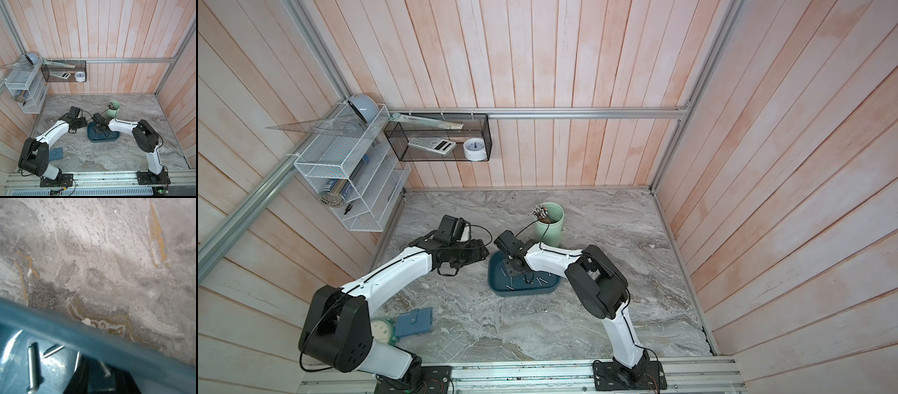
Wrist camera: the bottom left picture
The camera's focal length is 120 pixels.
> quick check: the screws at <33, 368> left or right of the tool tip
left
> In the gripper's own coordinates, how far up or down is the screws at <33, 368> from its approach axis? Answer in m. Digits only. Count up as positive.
-0.003
